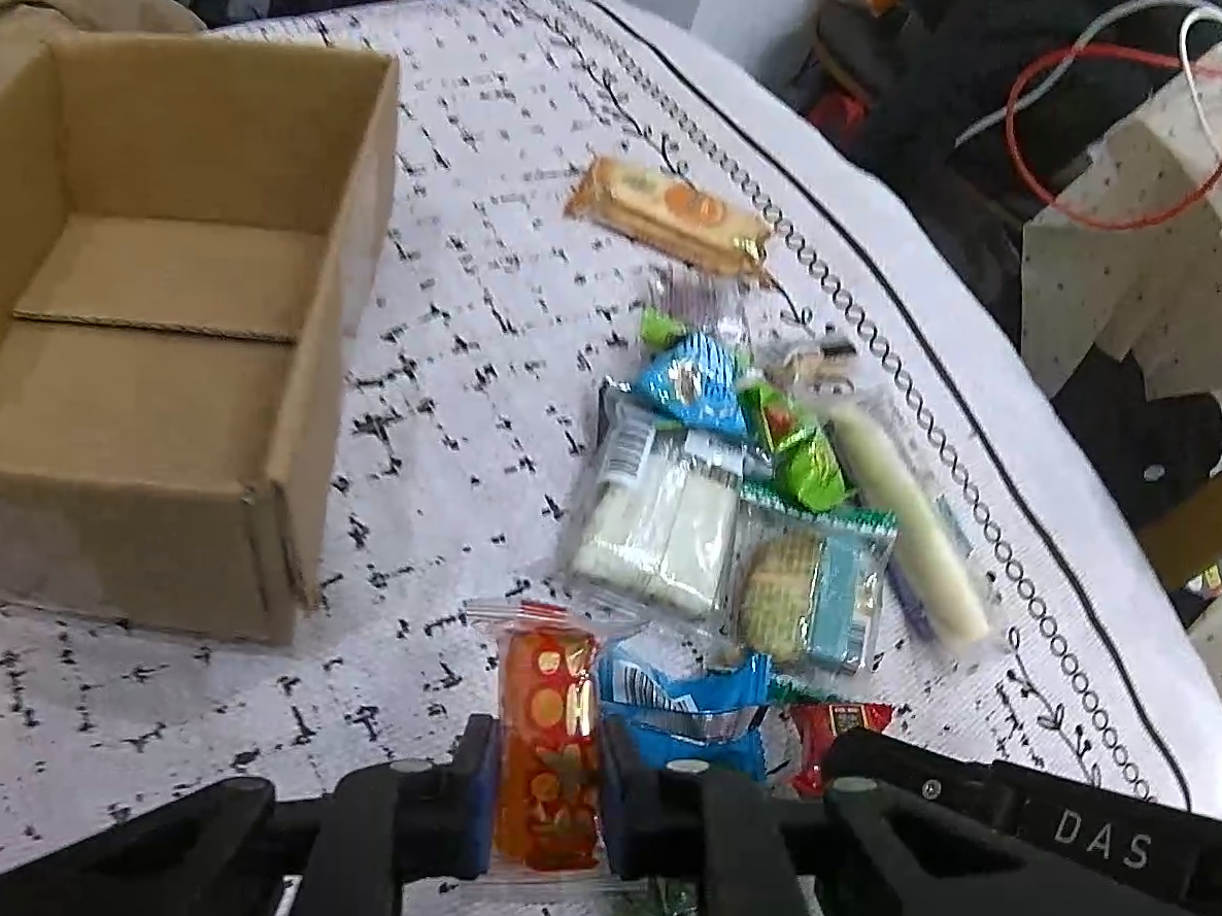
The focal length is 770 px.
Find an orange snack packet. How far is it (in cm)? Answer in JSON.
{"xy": [548, 739], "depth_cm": 13.1}
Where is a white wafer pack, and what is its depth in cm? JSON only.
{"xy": [662, 512], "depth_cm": 25.2}
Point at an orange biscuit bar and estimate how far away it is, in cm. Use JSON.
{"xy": [677, 213], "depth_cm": 33.3}
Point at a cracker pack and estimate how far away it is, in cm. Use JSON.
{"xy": [811, 579], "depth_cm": 25.6}
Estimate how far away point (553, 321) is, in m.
0.31
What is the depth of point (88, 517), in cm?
14.8
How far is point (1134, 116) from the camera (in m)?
0.32
